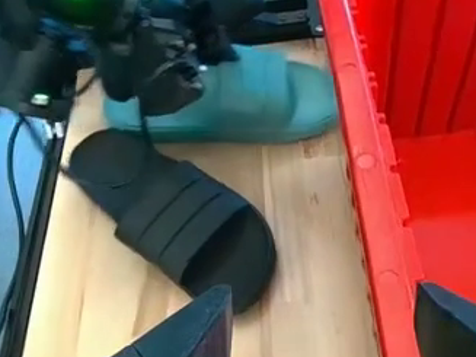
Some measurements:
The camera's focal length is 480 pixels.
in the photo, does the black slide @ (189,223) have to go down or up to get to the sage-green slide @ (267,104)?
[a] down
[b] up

b

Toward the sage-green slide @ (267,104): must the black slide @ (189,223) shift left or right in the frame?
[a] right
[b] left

a

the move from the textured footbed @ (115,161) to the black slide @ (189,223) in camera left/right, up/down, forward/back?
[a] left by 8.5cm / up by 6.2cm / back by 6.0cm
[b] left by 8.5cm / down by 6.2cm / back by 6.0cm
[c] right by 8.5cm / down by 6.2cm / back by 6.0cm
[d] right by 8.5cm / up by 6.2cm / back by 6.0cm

c

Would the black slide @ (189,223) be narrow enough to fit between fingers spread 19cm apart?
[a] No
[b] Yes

b

